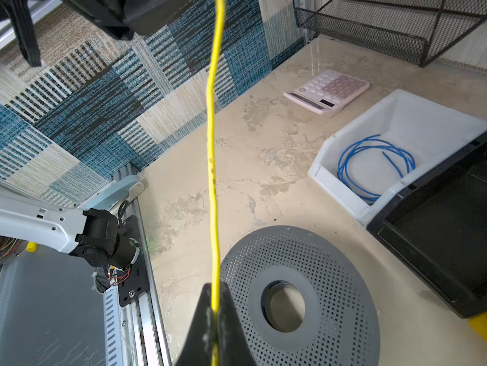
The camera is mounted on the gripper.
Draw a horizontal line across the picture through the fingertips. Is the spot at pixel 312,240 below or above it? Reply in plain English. In the picture, the spot at pixel 312,240 is above the fingertips.
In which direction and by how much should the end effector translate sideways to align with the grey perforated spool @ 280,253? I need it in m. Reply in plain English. The left/right displacement of the grey perforated spool @ 280,253 relative to the tool tip is 0.095m to the right.
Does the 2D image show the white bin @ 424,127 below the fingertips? No.
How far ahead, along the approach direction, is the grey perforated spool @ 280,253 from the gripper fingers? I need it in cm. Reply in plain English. In the pointing direction, the distance still to close between the jaws and the grey perforated spool @ 280,253 is 15.6cm.
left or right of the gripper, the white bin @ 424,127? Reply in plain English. In this image, the white bin @ 424,127 sits on the gripper's right.
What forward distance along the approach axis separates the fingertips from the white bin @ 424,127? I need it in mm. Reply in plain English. The white bin @ 424,127 lies ahead of the gripper tips, along the gripper axis, by 256mm.
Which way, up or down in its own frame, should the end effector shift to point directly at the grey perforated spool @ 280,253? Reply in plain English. To aim directly at the grey perforated spool @ 280,253, the end effector must shift, in its own frame, down.
